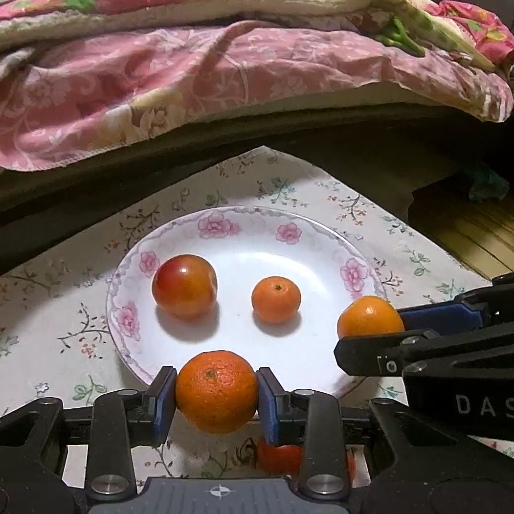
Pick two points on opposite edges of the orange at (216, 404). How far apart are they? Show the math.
Physical size ≈ 3.3 cm
Edges: (216, 350), (216, 434)
Apparent size = 434 − 350 = 84 px
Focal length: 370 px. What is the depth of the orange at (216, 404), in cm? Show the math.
Distance = focal length × physical size / apparent size = 370 × 3.3 / 84 = 14.5 cm
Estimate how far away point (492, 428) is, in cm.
7.0
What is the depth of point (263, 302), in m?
0.239
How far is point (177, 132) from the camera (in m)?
0.316
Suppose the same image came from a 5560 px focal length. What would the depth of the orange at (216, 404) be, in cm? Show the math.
Distance = focal length × physical size / apparent size = 5560 × 3.3 / 84 = 218.4 cm
